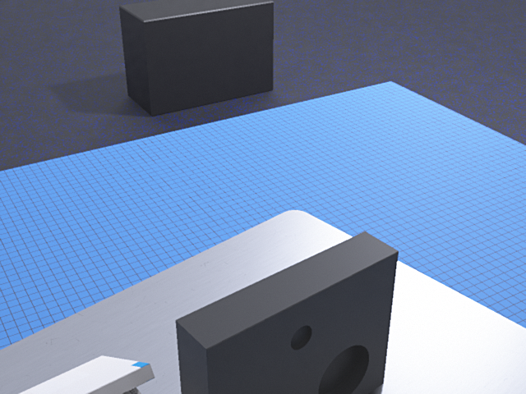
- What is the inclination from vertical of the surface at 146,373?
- about 33 degrees
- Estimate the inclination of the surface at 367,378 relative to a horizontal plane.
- about 89 degrees
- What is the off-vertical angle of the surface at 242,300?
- about 90 degrees
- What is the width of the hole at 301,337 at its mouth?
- about 0.7 in
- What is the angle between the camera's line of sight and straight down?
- about 60 degrees
